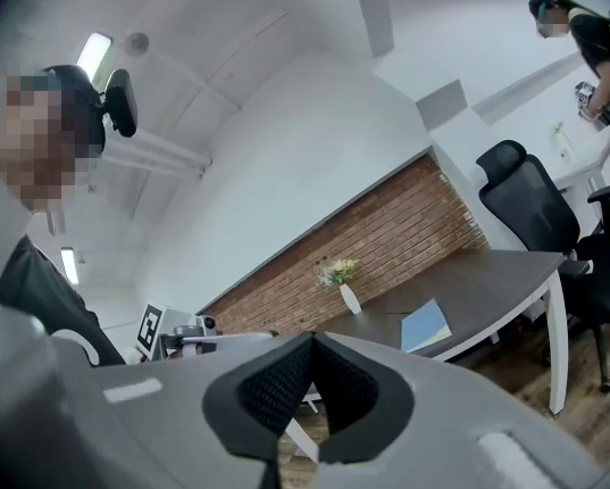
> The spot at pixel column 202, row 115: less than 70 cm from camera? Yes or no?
No.
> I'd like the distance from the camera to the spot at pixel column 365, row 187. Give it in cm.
105.4
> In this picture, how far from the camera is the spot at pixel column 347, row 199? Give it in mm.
1105
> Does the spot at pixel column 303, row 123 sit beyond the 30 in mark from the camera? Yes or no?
Yes.
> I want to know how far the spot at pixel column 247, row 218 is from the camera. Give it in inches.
58.0
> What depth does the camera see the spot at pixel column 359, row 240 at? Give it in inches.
46.9
